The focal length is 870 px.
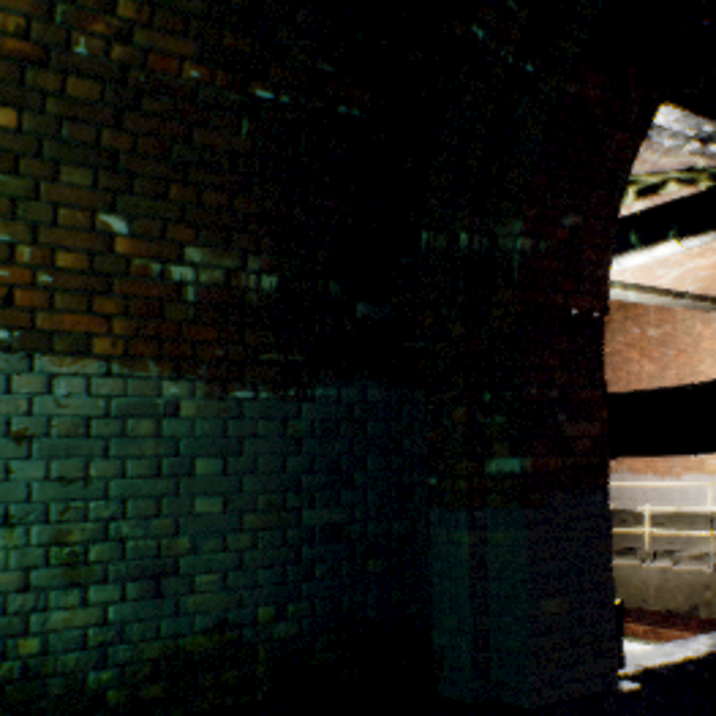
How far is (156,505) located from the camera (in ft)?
13.9

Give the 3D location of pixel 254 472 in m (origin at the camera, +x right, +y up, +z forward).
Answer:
(-0.48, -0.59, 4.47)

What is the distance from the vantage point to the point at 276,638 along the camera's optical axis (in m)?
4.42

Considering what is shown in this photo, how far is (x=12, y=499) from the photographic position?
3940 millimetres

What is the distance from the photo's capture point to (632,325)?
16686mm

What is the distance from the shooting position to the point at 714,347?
49.0 ft

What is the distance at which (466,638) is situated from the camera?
14.8ft

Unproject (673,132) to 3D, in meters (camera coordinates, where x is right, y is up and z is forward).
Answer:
(2.60, 1.82, 6.84)

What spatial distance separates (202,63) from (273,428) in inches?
69.4

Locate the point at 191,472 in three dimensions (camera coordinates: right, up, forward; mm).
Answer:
(-751, -561, 4316)

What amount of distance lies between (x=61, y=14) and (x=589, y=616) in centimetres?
381

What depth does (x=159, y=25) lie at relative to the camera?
4.13 meters

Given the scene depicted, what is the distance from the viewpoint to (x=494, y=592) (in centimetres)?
458

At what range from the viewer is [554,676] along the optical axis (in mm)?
4380
